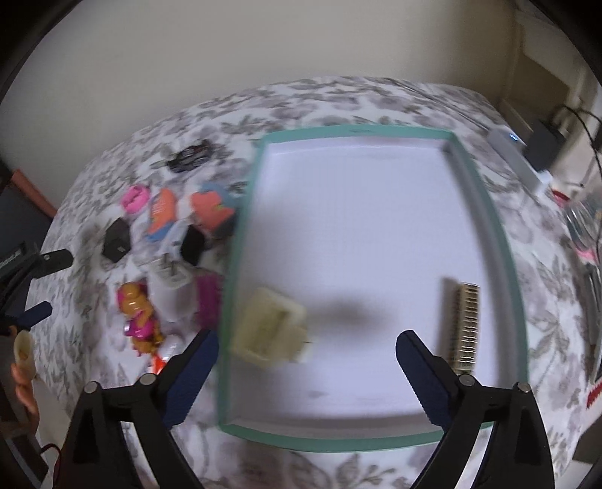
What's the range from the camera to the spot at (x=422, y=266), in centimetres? 17.6 centimetres.
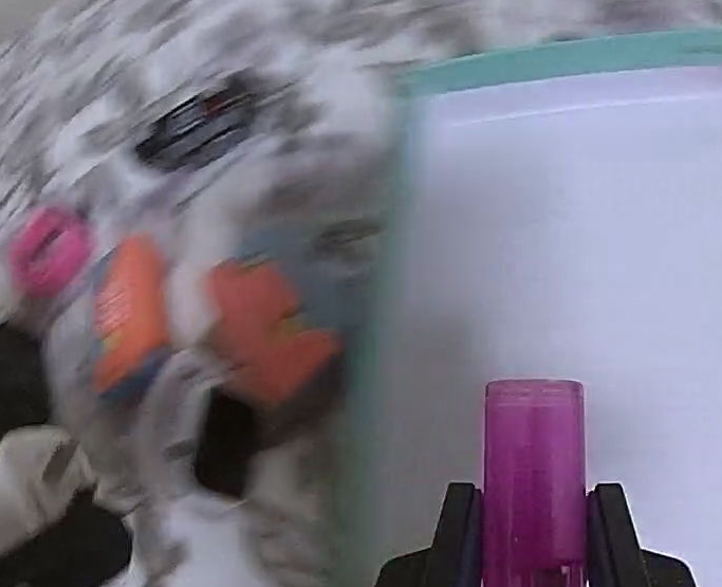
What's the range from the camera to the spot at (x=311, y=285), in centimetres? 23.0 centimetres.
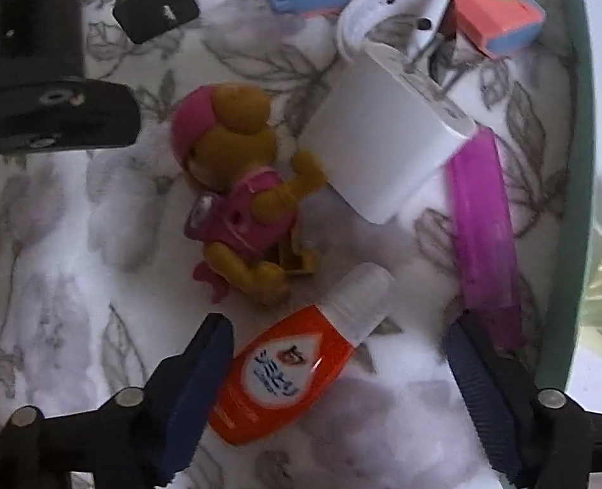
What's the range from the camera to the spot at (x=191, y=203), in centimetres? 15.5 centimetres.
